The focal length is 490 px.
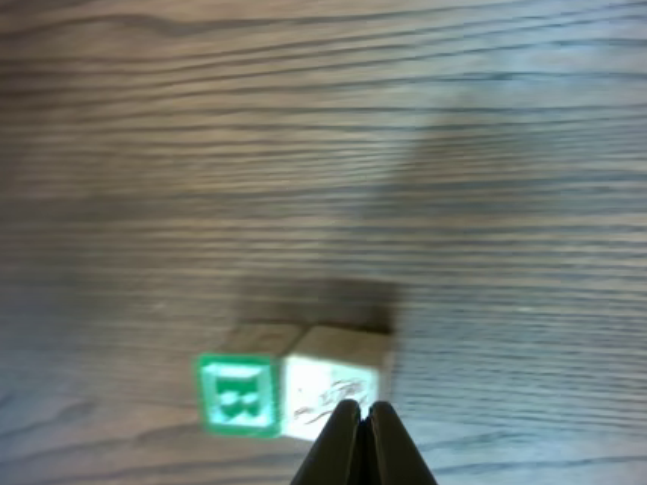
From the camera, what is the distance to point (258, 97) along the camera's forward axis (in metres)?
0.178

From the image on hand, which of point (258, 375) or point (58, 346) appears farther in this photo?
point (58, 346)

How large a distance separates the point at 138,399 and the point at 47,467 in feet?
0.233

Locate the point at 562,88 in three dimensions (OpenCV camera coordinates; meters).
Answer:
(0.074, -0.048, 0.147)

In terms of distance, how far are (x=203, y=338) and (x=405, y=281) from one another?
0.087m

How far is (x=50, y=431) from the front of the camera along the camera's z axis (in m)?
0.241

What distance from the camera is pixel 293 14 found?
169 millimetres

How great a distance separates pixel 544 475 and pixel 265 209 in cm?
14.1

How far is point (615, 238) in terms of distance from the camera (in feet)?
0.491

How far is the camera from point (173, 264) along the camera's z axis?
202 mm

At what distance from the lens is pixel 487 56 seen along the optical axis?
0.499ft

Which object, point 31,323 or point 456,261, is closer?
point 456,261

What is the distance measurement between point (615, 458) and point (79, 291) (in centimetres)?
22.1

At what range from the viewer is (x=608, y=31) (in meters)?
0.140

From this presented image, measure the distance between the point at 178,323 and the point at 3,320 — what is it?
0.301 ft

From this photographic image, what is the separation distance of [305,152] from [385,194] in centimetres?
3.3

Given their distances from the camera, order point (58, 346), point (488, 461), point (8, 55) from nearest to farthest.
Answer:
1. point (488, 461)
2. point (8, 55)
3. point (58, 346)

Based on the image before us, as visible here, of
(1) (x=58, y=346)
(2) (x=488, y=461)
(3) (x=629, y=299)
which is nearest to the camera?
(3) (x=629, y=299)

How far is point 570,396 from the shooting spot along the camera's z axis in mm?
163

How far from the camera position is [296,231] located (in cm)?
18.3

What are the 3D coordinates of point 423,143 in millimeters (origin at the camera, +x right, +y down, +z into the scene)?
(34, -33, 163)

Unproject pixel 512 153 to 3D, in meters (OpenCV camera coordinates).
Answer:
(0.061, -0.029, 0.155)
